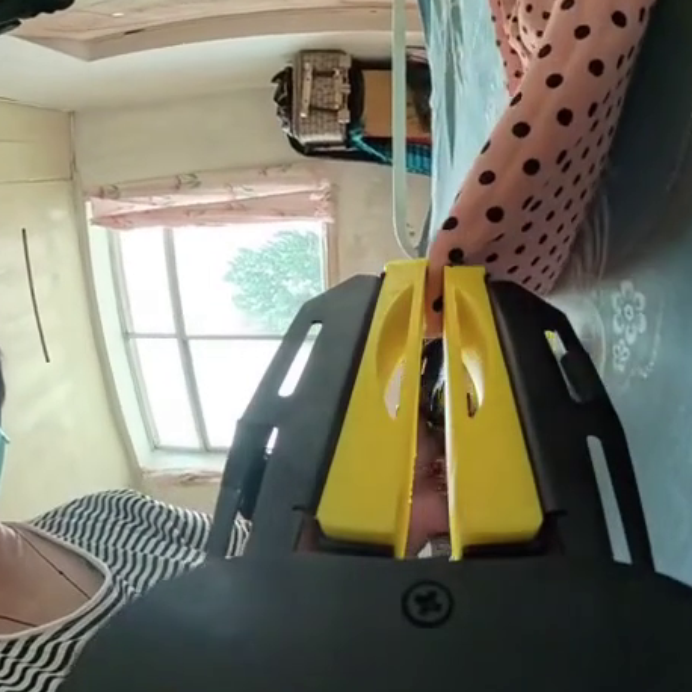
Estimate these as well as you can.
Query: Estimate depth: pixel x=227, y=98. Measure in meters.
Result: 3.18 m.
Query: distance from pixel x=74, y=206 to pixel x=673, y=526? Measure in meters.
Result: 4.86 m.
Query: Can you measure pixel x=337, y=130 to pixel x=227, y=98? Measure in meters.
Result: 1.46 m.
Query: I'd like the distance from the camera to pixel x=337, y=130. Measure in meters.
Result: 2.39 m.
